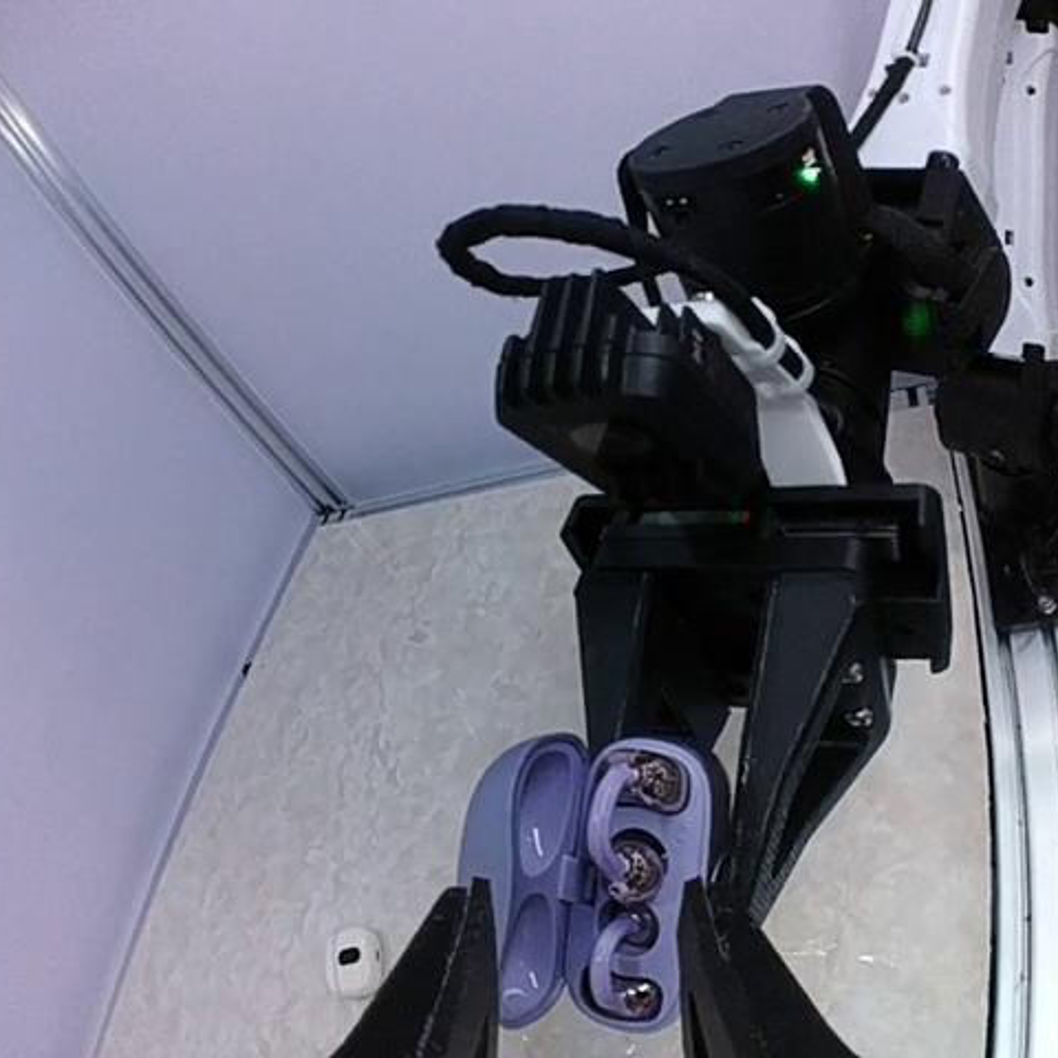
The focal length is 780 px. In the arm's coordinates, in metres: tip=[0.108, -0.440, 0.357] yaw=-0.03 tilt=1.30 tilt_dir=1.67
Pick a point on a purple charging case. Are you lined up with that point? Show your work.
Purple charging case: at (521, 843)
Going straight down, the gripper lands: below the picture
Error right in the picture ≈ -0.027 m
Error up in the picture ≈ 0.027 m
Picture right, in the arm's axes = (cos(yaw), sin(yaw)) = (cos(-0.03), sin(-0.03)) = (1.000, -0.030)
Picture up, in the arm's axes = (-sin(yaw), cos(yaw)) = (0.030, 1.000)
Move = error right × picture right + error up × picture up = -0.027 × (1.000, -0.030) + 0.027 × (0.030, 1.000) = (-0.026, 0.028) m
Goal = tip + move = (0.108, -0.440) + (-0.026, 0.028) = (0.082, -0.412) m
Distance to move = √((-0.026)² + 0.028²) = 0.038 m
Lined up (within 0.02 m)? 0.038 ≥ 0.02, so no
